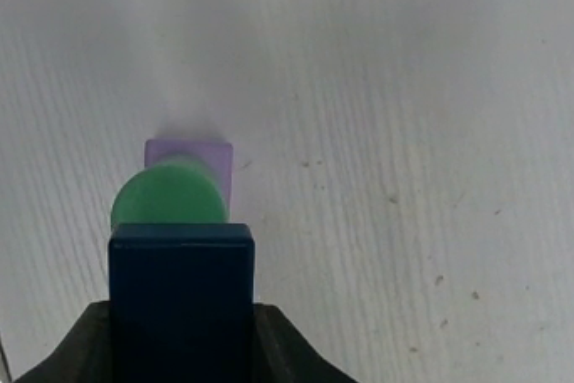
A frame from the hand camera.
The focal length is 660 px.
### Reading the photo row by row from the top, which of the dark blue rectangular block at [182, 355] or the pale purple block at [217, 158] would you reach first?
The pale purple block.

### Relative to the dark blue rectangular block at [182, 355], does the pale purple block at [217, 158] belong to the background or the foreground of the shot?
The background.

